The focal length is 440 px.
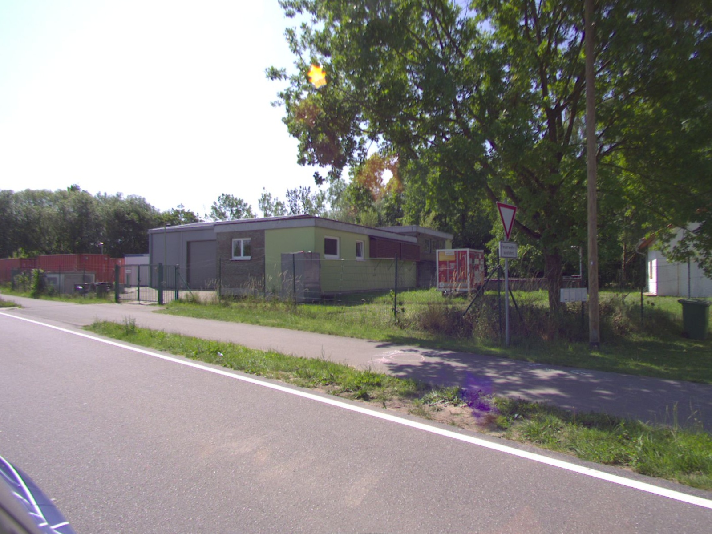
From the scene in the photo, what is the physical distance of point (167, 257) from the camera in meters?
34.5

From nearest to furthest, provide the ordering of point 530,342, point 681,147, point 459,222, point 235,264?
point 530,342 → point 681,147 → point 235,264 → point 459,222

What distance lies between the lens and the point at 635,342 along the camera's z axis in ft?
35.4

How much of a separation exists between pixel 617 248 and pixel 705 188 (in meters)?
3.27

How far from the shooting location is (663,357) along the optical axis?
27.0ft

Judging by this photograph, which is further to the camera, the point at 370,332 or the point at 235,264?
the point at 235,264

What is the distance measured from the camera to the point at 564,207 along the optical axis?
9.88m

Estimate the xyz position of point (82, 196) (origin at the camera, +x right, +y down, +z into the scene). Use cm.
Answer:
(-4733, -1184, 7925)

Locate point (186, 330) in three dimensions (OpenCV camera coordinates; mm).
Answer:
(-4438, 1626, 11902)

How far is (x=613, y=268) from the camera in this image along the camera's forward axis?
5164 cm

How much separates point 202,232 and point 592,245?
2850cm

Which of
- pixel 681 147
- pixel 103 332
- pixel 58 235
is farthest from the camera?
pixel 58 235

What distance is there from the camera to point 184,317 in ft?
50.7

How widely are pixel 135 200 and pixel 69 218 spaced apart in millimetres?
10536

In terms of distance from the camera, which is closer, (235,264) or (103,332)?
(103,332)

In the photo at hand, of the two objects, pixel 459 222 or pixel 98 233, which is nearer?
pixel 459 222

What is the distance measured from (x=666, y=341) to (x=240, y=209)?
7601 cm

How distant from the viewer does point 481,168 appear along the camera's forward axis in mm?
8539

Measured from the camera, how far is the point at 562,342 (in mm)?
9177

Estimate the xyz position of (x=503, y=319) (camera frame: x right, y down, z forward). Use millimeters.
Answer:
(3387, 1159, 9995)

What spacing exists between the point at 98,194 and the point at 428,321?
85641 millimetres

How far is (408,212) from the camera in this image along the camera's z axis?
183ft

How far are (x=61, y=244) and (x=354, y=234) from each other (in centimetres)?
7527
